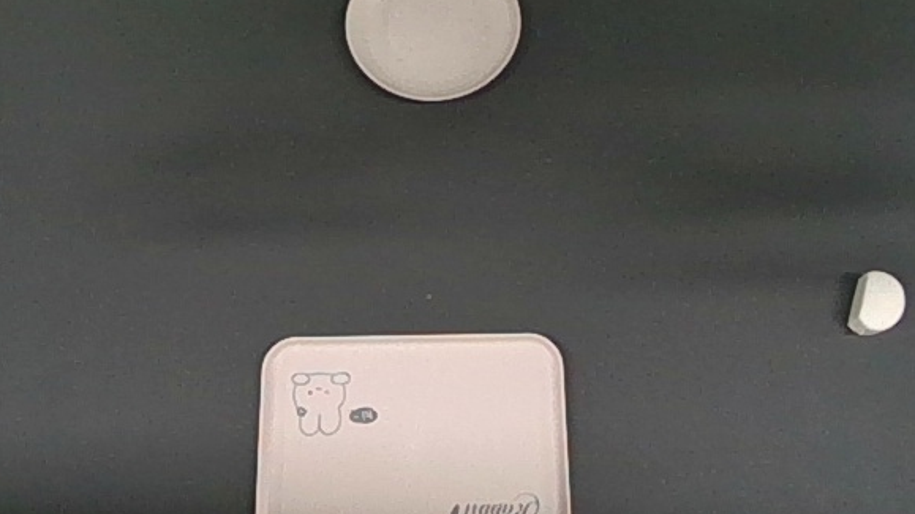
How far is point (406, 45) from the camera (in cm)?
117.0
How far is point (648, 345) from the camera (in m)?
1.05
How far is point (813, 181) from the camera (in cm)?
109.7
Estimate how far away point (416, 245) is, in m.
1.09
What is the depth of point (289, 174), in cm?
112.9
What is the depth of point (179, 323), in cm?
107.5
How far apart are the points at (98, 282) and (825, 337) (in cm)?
75.3
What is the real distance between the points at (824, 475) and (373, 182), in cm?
53.8
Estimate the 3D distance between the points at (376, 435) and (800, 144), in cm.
54.8
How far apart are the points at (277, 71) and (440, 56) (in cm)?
18.6
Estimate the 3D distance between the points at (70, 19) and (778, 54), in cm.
81.5
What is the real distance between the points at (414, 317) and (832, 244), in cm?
44.0
